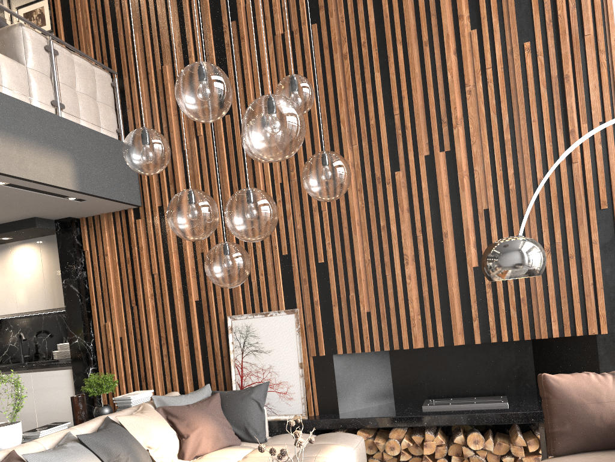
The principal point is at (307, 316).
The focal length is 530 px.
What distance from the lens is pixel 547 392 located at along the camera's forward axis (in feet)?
10.7

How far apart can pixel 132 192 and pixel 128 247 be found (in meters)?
0.56

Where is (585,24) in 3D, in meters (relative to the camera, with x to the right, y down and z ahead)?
(2.11, -2.21, 3.98)

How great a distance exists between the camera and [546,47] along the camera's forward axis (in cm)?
409

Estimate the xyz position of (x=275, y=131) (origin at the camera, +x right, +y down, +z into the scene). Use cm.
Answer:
(-11, -65, 184)

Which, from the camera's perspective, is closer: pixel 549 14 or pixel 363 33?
pixel 549 14

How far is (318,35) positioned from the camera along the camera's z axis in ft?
15.3

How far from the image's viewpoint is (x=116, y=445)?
11.4 feet

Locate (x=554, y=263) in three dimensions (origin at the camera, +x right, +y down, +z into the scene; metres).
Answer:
(1.95, -0.42, 4.16)

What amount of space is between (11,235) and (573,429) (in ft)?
18.1

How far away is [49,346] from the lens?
6377mm

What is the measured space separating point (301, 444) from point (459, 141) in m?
3.01

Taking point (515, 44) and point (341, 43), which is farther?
point (341, 43)

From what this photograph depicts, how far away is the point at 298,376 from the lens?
4785 mm

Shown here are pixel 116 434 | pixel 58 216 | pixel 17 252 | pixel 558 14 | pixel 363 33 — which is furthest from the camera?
pixel 17 252

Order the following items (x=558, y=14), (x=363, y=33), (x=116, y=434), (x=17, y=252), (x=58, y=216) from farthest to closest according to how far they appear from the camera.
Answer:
(x=17, y=252) > (x=58, y=216) > (x=363, y=33) > (x=558, y=14) > (x=116, y=434)

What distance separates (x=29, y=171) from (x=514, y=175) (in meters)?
3.77

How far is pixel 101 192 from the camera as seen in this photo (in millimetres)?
4739

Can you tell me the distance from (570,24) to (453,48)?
34.0 inches

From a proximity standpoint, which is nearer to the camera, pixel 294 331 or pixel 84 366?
pixel 294 331

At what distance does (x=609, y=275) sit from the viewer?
404cm

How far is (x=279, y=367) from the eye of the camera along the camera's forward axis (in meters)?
4.85

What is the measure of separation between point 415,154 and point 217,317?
2.36 m
